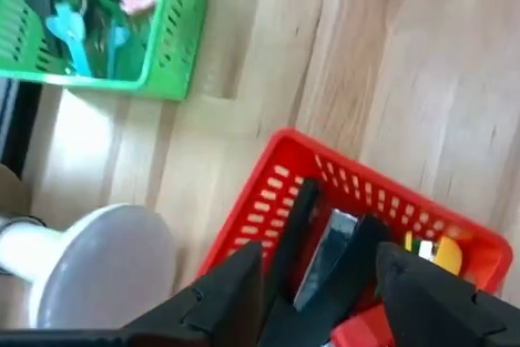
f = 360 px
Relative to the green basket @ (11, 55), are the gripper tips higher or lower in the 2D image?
lower
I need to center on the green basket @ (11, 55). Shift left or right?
left
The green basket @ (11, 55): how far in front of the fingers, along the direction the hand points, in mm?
192
